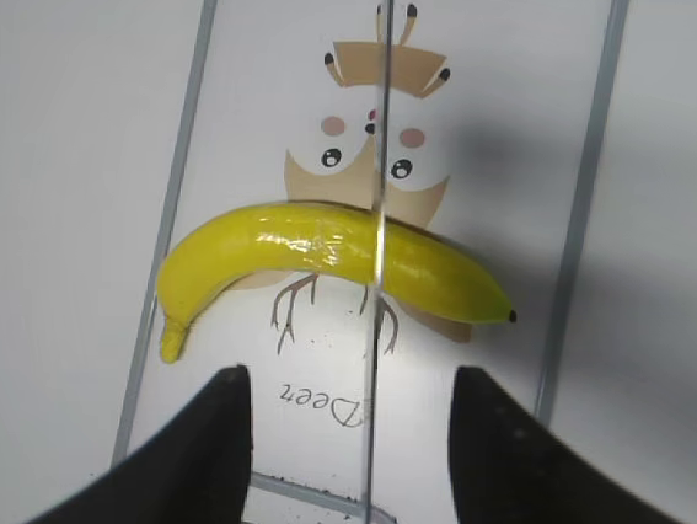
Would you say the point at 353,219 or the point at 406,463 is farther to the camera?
the point at 406,463

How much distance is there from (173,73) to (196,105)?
2.6 cm

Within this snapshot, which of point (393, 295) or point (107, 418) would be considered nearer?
point (393, 295)

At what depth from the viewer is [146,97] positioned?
0.341 metres

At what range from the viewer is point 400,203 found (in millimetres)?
311

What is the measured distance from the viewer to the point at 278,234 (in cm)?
28.6

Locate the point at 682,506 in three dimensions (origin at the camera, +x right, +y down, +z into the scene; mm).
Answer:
(157, 115, 293)

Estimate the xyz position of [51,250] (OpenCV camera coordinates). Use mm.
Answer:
(-172, -7, 349)

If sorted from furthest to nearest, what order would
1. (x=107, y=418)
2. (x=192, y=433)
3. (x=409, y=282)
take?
(x=107, y=418) > (x=409, y=282) > (x=192, y=433)

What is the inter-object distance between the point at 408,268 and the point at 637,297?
11.5 cm

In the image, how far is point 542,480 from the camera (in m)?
0.086

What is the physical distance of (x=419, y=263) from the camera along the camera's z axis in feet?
0.906

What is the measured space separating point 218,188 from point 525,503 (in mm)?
265

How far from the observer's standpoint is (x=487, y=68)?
0.306 meters

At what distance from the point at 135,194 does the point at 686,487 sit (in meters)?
0.318

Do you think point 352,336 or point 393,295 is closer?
point 393,295

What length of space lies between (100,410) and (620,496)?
0.321m

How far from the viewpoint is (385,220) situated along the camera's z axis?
290 mm

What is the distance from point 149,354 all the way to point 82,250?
7.3 centimetres

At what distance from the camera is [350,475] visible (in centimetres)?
31.4

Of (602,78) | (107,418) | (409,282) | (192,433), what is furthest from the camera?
(107,418)

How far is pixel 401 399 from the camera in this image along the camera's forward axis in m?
0.310

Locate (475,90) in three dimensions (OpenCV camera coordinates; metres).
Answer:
(0.064, -0.087, 0.307)
